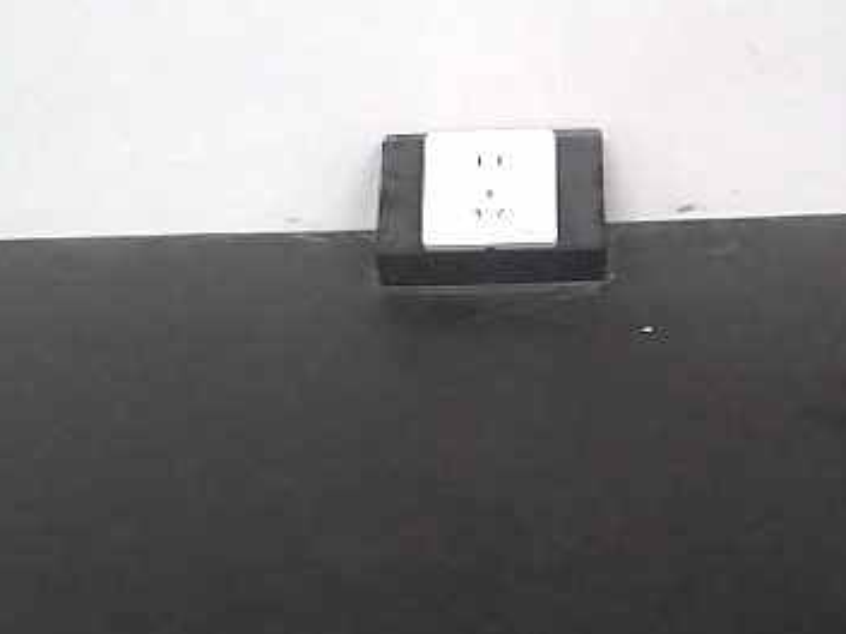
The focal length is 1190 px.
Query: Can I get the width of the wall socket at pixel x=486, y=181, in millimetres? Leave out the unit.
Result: 84
